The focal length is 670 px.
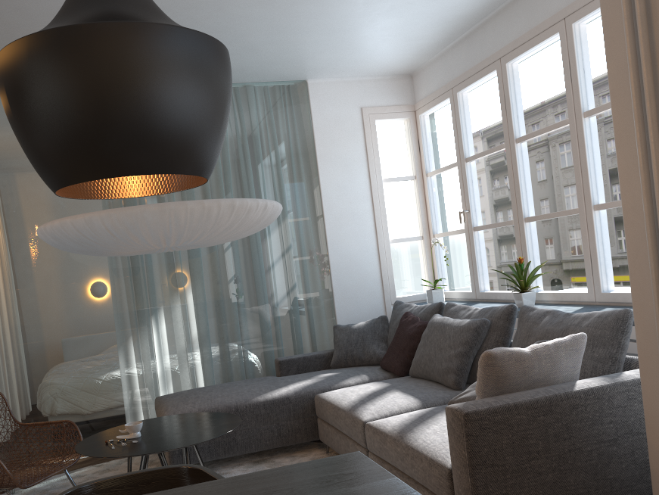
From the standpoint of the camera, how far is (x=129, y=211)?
11.1 ft

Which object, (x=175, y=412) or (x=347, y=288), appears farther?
(x=347, y=288)

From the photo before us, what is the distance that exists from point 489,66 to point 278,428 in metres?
2.86

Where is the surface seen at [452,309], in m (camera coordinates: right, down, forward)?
(0.81, 0.41, 4.39)

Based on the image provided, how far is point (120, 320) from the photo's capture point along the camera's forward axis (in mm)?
5116

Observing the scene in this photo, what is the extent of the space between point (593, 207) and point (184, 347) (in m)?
3.16

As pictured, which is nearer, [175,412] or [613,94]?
[613,94]

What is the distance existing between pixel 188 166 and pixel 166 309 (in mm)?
4244

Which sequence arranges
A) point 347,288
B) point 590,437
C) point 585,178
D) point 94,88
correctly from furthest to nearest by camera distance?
1. point 347,288
2. point 585,178
3. point 590,437
4. point 94,88

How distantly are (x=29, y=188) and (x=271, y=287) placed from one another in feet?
6.55

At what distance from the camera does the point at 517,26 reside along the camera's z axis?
14.5ft

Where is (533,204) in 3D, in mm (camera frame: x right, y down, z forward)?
(10791, -2244, 35974)

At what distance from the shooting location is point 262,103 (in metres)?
5.56

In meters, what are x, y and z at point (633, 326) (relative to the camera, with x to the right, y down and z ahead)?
(1.45, 0.38, 3.21)

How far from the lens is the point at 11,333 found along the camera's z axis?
488 centimetres

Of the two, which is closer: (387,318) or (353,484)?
(353,484)

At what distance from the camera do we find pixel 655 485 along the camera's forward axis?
229 cm

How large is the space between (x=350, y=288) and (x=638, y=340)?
137 inches

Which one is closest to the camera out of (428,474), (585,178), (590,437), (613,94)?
(613,94)

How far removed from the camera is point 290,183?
558 cm

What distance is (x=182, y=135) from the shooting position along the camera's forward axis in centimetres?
112

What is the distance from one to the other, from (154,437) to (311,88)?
3.38m

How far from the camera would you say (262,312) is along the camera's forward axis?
214 inches
